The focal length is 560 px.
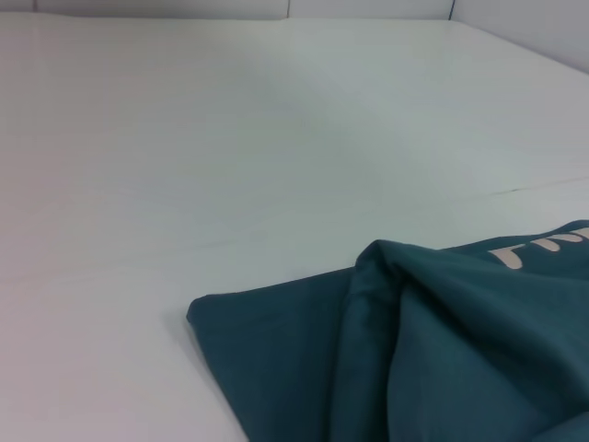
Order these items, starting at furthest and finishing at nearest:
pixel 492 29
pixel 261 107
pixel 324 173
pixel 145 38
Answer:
pixel 492 29 → pixel 145 38 → pixel 261 107 → pixel 324 173

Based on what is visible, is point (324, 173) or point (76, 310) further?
point (324, 173)

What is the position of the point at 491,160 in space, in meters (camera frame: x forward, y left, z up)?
(0.573, -0.206, 0.065)

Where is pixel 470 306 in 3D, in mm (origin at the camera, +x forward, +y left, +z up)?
(293, -95, -42)

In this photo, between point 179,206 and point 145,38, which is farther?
point 145,38

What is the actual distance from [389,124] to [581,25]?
0.548 m

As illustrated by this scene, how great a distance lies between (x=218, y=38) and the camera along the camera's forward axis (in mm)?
815

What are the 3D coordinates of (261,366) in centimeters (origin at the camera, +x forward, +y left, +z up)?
(29.1, 1.4, -7.3)

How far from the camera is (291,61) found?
77.3cm

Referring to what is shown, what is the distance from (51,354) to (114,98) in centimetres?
35.4

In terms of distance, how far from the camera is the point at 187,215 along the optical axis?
0.409 m

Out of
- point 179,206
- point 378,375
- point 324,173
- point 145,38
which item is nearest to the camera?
point 378,375

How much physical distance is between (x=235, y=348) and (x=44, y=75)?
1.451ft

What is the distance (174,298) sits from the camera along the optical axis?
330 mm

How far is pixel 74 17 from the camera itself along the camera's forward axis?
2.591 ft

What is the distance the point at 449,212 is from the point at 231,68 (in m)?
0.369

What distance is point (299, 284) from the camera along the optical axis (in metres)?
0.352

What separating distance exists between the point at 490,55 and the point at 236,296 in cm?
79.7

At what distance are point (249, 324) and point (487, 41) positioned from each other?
0.914 m

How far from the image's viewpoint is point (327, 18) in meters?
1.011

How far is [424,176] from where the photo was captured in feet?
1.703

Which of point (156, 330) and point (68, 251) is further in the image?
point (68, 251)

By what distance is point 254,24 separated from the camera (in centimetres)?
91.2
